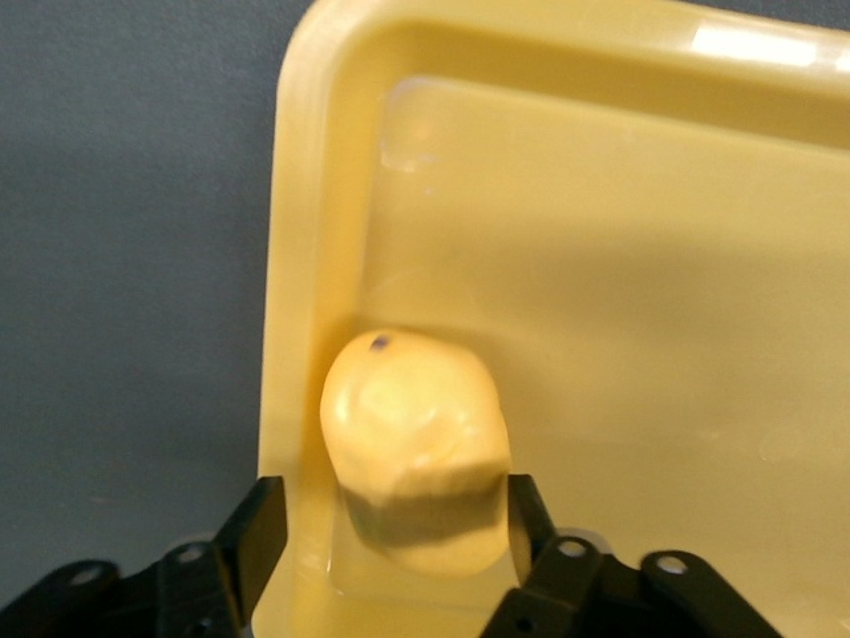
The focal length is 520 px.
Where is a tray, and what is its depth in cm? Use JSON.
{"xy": [636, 266], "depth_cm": 17.7}
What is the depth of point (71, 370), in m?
0.195
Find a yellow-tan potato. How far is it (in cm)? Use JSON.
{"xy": [413, 444], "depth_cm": 14.7}
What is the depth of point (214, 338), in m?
0.190
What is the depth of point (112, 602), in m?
0.102
